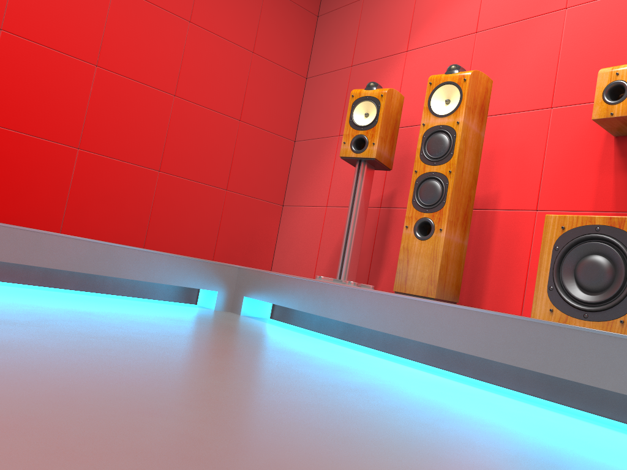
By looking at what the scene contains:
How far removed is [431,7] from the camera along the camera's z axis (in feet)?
10.8

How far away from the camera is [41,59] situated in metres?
2.98

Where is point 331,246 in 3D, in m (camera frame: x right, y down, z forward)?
(0.12, 0.07, 3.58)

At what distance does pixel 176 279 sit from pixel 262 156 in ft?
4.95

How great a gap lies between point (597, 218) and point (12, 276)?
235 centimetres

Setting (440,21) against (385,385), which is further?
(440,21)

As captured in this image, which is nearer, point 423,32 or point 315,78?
point 423,32

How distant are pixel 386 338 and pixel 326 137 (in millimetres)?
1909

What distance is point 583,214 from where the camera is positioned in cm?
237

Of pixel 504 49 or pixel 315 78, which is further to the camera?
pixel 315 78

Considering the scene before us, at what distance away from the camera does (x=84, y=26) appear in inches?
123

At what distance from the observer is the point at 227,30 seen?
3706 mm

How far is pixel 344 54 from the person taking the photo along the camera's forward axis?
152 inches

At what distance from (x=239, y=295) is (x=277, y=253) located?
46.1 inches

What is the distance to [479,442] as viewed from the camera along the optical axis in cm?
104

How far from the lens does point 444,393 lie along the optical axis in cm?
154

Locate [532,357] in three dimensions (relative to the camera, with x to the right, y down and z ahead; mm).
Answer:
(653, 366, 1619)

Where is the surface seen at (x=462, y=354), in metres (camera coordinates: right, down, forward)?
(0.56, 0.44, 2.03)

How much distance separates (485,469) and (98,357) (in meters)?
0.82

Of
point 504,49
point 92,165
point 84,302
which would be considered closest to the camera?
point 84,302

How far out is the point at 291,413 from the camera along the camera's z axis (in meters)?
1.01

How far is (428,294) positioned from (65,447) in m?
1.78

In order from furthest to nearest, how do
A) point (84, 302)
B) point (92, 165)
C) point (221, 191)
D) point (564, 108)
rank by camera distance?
1. point (221, 191)
2. point (92, 165)
3. point (564, 108)
4. point (84, 302)
